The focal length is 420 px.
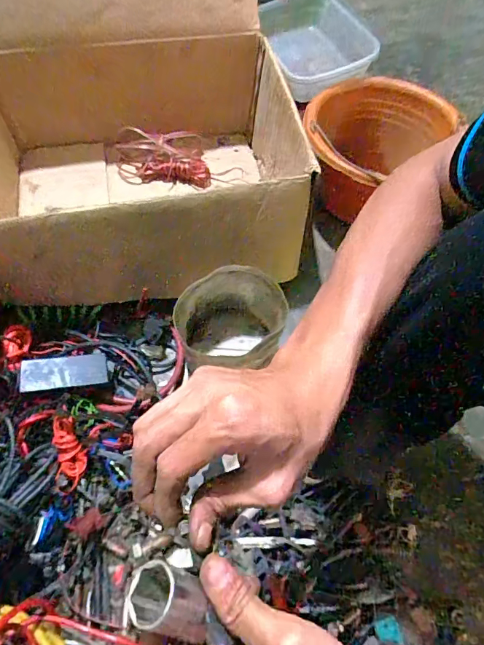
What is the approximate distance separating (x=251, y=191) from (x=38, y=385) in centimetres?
37.7

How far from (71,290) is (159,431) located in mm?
424

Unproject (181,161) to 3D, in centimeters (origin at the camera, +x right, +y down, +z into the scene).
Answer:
(-11.6, -31.1, 78.5)

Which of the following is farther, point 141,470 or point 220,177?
point 220,177

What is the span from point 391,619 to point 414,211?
478mm

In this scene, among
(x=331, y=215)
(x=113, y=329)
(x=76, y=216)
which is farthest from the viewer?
(x=331, y=215)

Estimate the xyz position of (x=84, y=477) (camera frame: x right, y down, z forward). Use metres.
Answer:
(-0.208, 0.203, 0.564)

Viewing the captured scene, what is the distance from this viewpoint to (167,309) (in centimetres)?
65.8

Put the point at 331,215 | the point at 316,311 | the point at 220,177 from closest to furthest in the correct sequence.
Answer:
the point at 316,311, the point at 331,215, the point at 220,177

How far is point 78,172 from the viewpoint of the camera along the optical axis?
0.79m

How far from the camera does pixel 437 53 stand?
40.61 inches

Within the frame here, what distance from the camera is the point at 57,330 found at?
622mm

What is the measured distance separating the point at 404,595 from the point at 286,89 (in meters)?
0.70

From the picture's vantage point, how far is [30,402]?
1.840 feet

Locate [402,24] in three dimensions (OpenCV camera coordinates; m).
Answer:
(0.399, -0.746, 1.035)

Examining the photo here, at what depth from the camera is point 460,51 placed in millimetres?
1063

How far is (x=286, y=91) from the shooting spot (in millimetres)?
630

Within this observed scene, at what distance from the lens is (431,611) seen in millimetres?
545

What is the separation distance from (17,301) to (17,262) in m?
0.07

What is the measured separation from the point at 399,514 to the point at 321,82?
0.66 metres

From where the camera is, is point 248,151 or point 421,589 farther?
point 248,151

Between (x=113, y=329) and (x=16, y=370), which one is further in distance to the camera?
(x=113, y=329)

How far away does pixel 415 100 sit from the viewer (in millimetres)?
741
